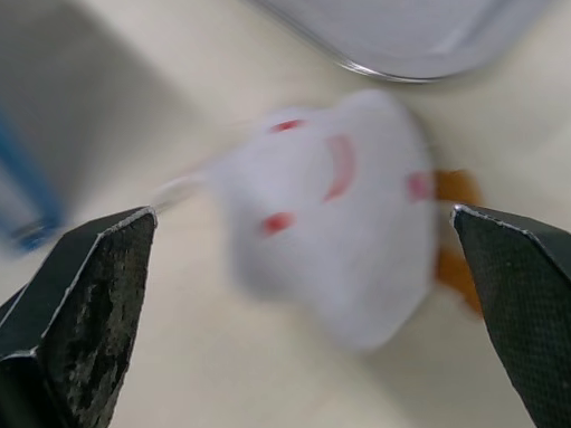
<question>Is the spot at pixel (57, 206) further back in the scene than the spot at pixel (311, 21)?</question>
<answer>No.</answer>
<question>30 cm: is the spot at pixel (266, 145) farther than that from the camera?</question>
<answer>No.</answer>
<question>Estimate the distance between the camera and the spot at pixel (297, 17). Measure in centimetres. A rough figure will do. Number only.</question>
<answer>21</answer>
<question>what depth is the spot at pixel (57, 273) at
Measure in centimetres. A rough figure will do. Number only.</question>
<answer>6</answer>
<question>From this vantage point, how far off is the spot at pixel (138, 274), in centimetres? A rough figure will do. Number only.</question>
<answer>9</answer>
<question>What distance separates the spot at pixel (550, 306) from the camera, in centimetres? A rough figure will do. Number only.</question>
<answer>7</answer>
